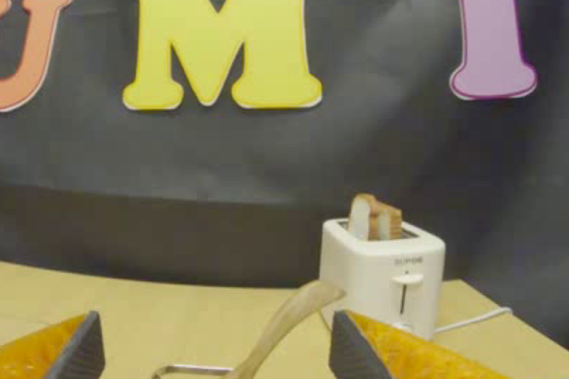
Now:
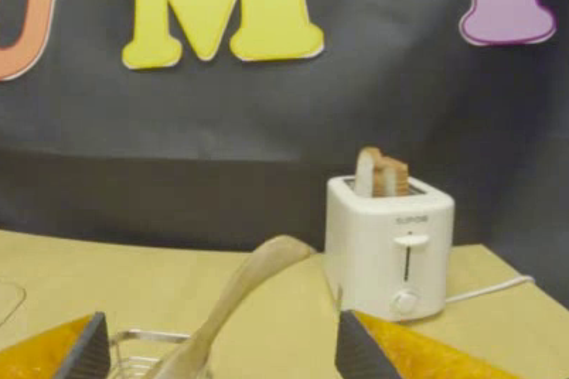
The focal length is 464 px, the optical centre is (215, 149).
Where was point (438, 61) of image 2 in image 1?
[428, 113]
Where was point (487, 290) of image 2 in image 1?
[470, 321]
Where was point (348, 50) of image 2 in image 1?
[345, 101]
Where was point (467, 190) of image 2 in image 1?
[451, 232]
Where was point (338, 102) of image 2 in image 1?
[333, 150]
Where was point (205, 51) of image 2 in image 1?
[207, 96]
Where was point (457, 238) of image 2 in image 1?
[445, 276]
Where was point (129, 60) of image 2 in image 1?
[130, 100]
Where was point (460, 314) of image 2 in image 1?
[447, 341]
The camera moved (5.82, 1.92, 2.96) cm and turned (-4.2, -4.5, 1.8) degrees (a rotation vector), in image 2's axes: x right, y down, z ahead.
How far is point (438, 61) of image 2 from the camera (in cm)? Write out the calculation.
Same point in image 1: (428, 113)
Lens distortion: too large to triangulate
Estimated depth ≈ 59.9 cm
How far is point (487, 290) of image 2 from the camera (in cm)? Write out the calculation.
Same point in image 1: (470, 321)
Lens distortion: too large to triangulate
Estimated depth ≈ 49.7 cm
